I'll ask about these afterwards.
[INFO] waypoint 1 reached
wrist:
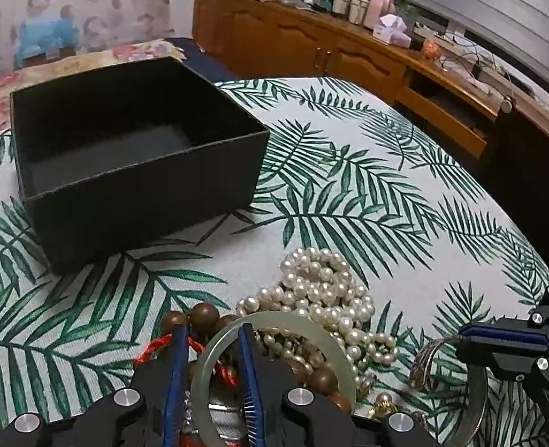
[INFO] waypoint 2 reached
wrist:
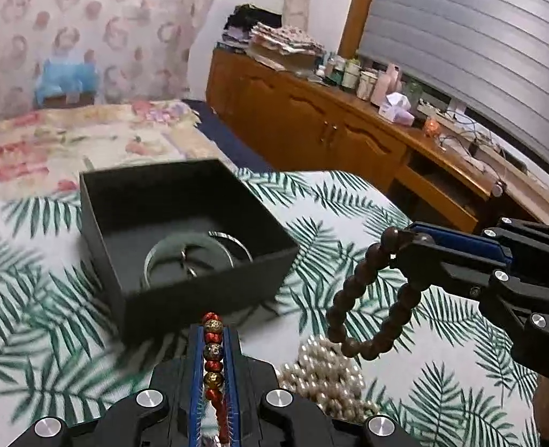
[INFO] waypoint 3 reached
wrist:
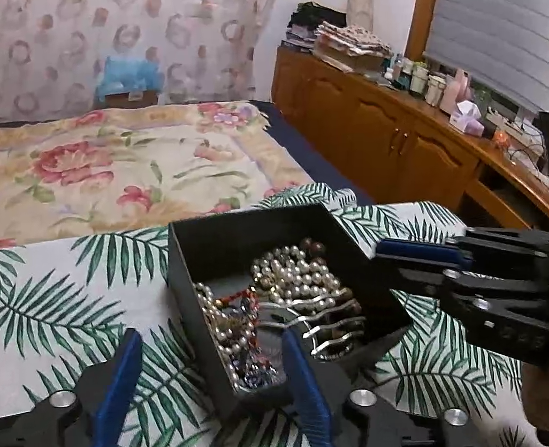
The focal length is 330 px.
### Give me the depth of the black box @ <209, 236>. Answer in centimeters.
~23.2 cm

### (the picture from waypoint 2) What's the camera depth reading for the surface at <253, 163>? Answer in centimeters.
~115.7 cm

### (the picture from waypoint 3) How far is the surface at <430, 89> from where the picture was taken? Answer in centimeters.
~147.7 cm

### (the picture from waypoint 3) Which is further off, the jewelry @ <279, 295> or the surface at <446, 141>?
The surface at <446, 141>

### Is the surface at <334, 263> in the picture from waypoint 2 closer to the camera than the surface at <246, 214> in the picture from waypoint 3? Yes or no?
No

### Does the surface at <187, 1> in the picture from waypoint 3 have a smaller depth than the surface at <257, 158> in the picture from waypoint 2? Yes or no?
No

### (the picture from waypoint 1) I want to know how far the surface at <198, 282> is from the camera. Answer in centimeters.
~16.4 cm

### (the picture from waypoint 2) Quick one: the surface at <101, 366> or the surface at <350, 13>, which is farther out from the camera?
The surface at <350, 13>

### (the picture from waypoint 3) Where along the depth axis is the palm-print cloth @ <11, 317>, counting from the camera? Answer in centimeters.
~17.8 cm

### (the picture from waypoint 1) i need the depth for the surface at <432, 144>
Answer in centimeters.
~36.3 cm

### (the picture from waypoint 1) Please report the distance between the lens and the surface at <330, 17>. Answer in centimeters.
~137.4 cm

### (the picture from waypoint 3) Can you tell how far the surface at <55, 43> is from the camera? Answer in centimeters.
~132.6 cm

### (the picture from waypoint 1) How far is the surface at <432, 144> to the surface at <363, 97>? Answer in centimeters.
~11.2 cm

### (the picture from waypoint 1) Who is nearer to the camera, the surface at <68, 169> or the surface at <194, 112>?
The surface at <68, 169>

